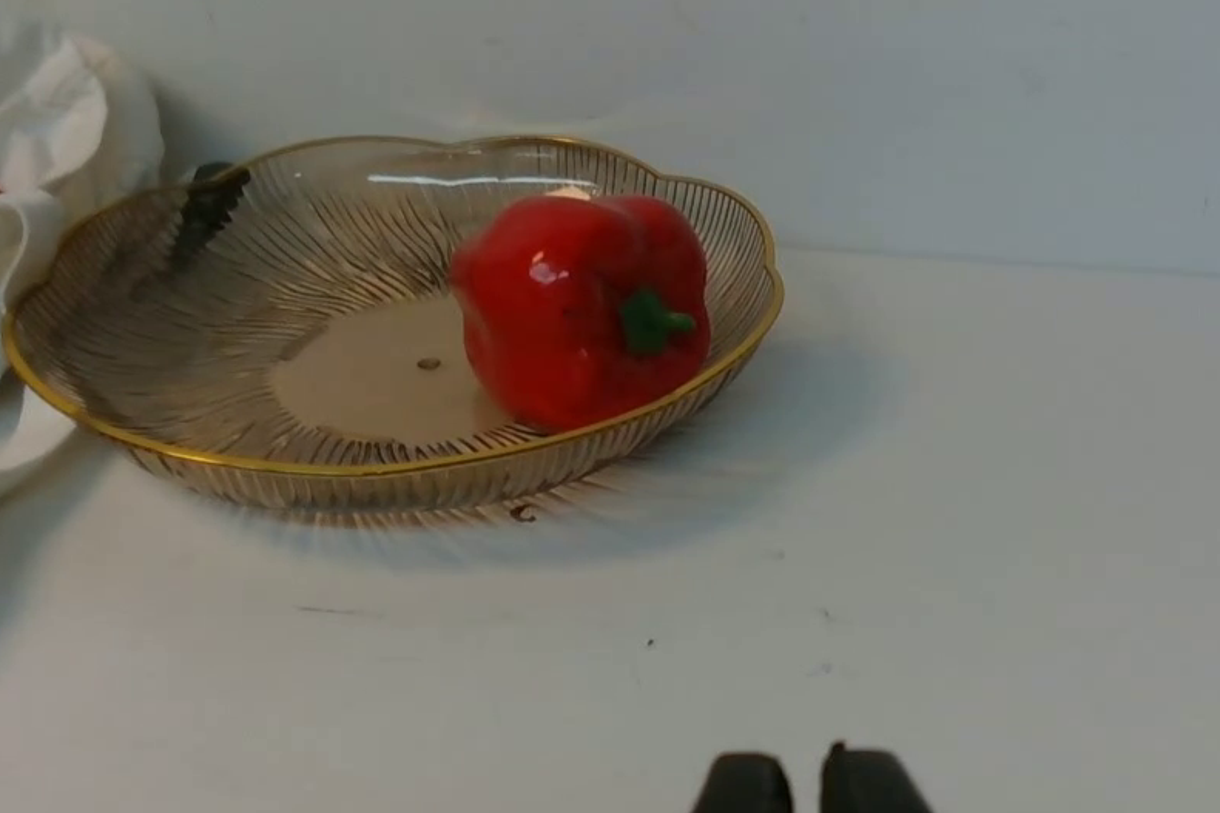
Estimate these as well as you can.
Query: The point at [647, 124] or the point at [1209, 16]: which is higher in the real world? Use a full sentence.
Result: The one that's higher is the point at [1209, 16].
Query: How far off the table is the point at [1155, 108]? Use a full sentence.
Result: Measured up from the table, the point at [1155, 108] is at 65 mm.
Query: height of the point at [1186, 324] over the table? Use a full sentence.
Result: The point at [1186, 324] is 0 mm above the table.
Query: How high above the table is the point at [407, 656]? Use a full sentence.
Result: Relative to the table, the height of the point at [407, 656] is 0 mm.
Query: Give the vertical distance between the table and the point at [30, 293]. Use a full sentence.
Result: The point at [30, 293] is 39 mm above the table.
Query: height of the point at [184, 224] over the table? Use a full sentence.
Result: Measured up from the table, the point at [184, 224] is at 28 mm.
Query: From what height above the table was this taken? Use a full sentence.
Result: The camera is 243 mm above the table.
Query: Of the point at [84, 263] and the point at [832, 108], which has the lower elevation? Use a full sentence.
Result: The one that's lower is the point at [84, 263].
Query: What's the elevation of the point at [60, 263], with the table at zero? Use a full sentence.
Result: Measured up from the table, the point at [60, 263] is at 39 mm.
